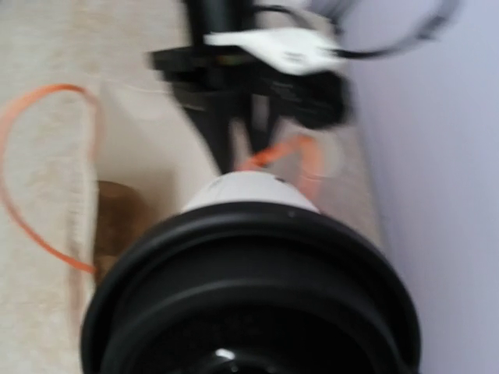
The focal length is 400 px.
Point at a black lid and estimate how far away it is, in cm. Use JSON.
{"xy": [235, 287], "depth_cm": 7.3}
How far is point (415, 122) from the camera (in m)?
0.712
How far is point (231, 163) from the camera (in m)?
0.294
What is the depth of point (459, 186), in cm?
61.6
